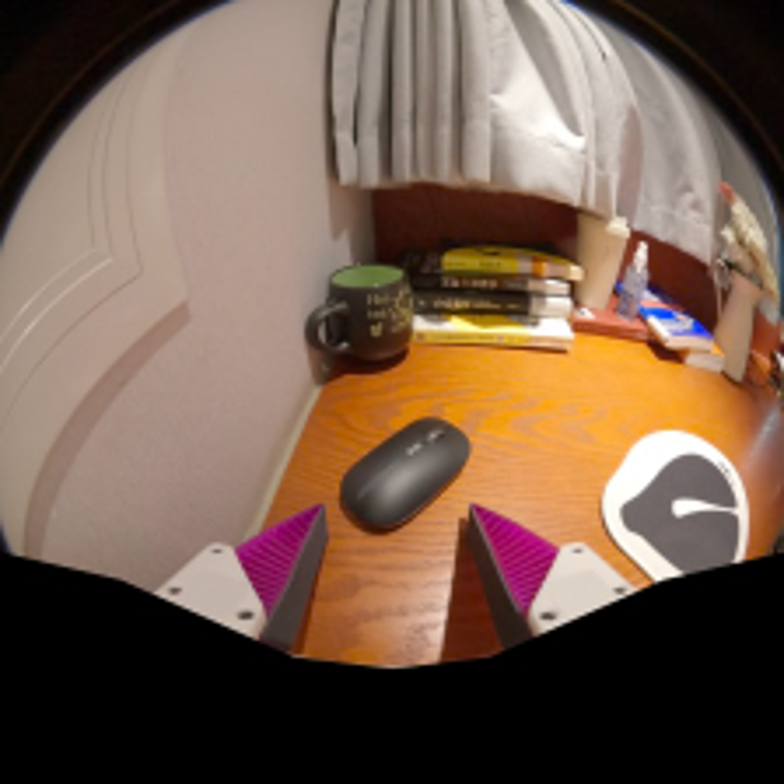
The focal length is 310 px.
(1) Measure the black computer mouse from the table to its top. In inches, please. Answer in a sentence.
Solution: Its top is 1.2 inches up.
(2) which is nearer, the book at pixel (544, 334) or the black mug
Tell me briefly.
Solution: Looks like the black mug.
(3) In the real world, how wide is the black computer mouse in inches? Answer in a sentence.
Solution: My estimate is 2.1 inches.
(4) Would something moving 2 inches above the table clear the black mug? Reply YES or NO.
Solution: NO
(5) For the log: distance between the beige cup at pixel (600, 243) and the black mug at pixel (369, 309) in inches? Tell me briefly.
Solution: Straight line: 14.1 inches.
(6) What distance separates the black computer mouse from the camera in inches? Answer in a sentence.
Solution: It's 8.0 inches away.
